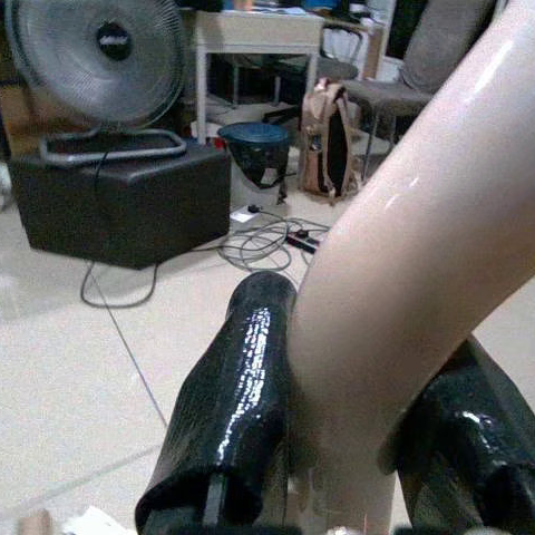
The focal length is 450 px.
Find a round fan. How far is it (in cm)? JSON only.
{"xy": [96, 50], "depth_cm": 104.5}
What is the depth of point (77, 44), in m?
1.021
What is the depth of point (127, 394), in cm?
91.5
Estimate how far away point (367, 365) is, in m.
0.062
